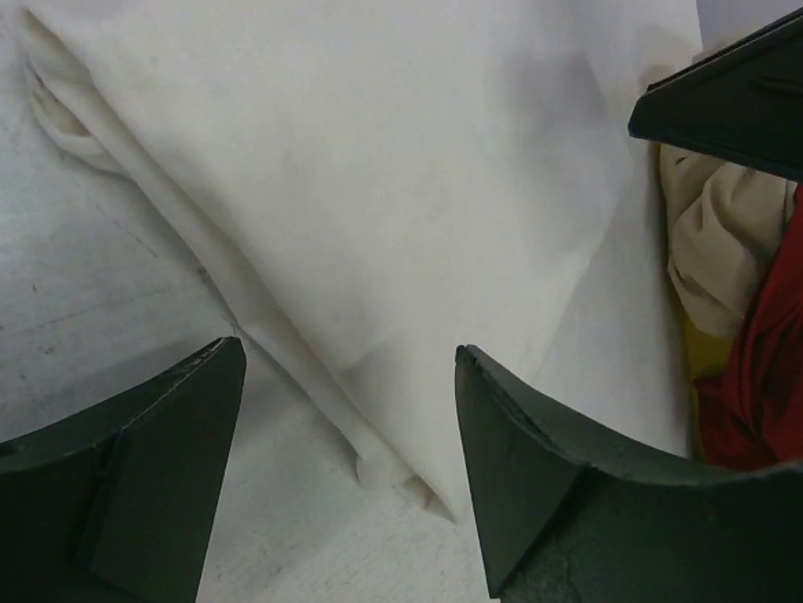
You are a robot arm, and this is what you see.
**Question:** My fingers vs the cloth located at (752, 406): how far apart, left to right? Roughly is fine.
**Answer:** right 276 millimeters

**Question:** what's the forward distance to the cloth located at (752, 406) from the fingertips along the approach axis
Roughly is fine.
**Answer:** ~98 millimeters

